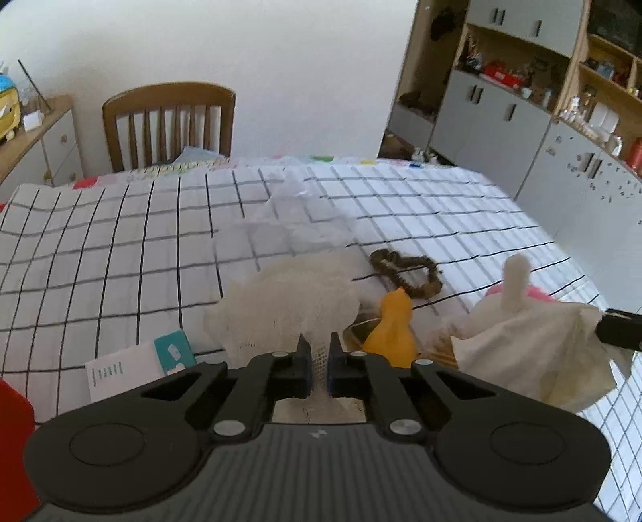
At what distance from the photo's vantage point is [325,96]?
3.474ft

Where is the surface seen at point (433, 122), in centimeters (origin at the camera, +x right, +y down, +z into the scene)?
(103.9, -131.1, 236.2)

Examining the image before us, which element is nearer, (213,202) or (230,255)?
(230,255)

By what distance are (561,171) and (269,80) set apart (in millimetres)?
1850

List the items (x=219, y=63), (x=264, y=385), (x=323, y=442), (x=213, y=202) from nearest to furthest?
(x=323, y=442) → (x=264, y=385) → (x=213, y=202) → (x=219, y=63)

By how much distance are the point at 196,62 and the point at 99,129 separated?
1.342ft

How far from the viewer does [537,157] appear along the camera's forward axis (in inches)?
61.44

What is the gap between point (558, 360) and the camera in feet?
0.473

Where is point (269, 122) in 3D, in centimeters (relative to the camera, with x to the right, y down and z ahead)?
(-18.7, -55.5, 105.2)

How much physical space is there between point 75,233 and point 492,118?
246.9cm

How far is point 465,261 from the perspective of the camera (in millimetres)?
349

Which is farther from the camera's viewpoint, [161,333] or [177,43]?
[177,43]

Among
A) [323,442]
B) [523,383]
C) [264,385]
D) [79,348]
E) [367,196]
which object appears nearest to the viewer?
[323,442]

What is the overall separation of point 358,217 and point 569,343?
0.282 meters

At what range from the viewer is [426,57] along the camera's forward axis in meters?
2.345

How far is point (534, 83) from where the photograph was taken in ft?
5.048

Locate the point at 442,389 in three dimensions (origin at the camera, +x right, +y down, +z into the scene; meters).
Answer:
(0.034, 0.034, 0.074)

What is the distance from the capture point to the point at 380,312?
0.253m

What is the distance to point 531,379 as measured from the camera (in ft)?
0.501

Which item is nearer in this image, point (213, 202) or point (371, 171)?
point (213, 202)

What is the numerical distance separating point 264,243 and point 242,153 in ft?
3.043

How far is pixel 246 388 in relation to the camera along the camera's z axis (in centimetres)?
8.0

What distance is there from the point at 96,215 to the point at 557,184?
226.4cm
